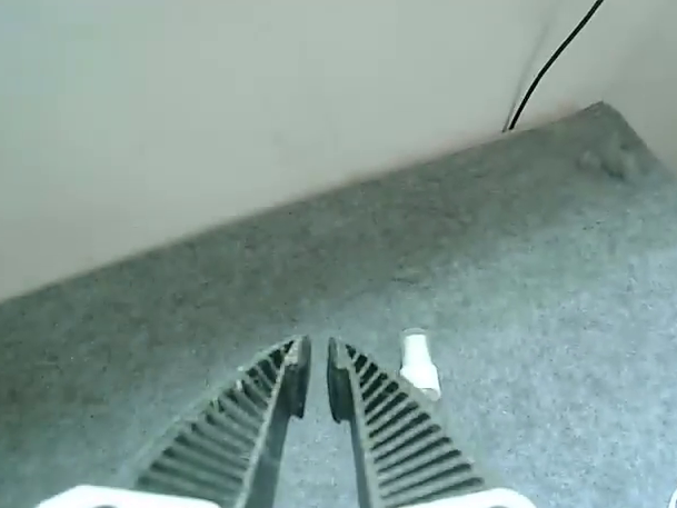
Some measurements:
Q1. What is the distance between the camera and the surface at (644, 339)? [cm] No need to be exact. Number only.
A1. 30

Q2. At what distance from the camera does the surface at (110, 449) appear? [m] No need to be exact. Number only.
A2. 0.29

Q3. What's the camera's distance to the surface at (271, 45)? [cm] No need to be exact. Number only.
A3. 30

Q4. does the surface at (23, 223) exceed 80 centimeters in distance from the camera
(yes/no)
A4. no

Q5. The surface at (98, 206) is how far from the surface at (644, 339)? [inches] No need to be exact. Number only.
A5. 14

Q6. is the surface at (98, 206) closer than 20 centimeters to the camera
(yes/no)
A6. no

